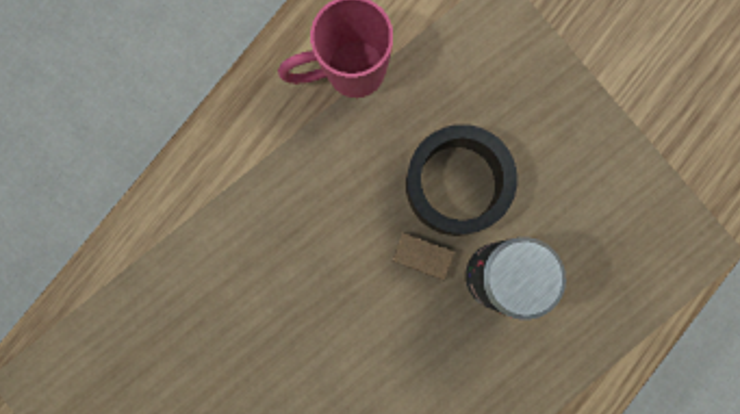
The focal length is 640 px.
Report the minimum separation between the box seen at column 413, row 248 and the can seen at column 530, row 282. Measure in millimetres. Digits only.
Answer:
17
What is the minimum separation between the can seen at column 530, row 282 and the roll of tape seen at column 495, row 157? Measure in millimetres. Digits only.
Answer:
15
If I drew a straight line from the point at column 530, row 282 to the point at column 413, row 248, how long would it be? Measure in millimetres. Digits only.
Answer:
138
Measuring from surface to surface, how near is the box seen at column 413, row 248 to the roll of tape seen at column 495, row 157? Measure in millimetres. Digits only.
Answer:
13
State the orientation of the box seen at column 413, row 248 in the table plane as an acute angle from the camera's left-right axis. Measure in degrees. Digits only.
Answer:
21
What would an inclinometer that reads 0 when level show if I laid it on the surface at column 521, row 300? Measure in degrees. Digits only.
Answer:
0
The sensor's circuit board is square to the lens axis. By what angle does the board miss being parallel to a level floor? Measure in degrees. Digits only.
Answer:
5
